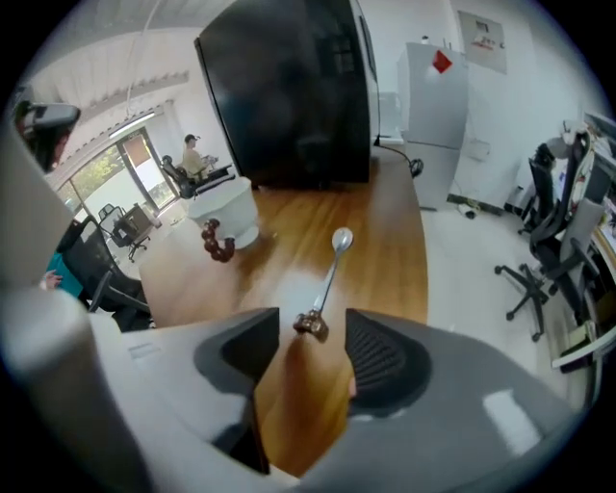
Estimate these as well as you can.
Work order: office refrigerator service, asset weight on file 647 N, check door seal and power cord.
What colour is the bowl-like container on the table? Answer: The container is white.
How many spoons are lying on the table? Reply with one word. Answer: One
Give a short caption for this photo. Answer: Robot gripper over an office table
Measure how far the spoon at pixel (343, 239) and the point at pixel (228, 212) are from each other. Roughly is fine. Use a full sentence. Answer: The vector from the spoon at pixel (343, 239) to the point at pixel (228, 212) has a length of 15 cm.
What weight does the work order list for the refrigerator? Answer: The work order lists a weight of 647 N.
